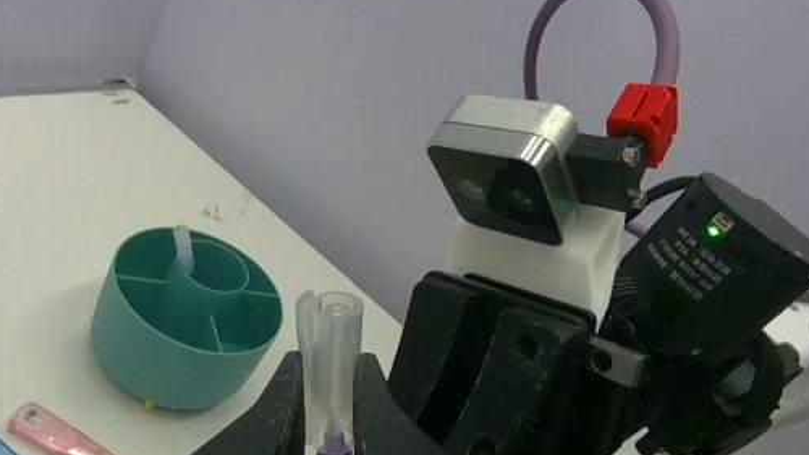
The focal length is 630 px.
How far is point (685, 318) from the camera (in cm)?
23.4
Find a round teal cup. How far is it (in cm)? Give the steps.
Location: (151, 347)
Edges: (143, 400), (222, 242)
Span in pixels = sqrt((222 - 143)^2 + (400 - 242)^2) = 177 px
Real span ≈ 14.5 cm
Distance = focal length * real span / span in pixels = 630 * 14.5 / 177 = 51.6 cm
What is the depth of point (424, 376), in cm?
20.2
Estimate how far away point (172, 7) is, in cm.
89.9
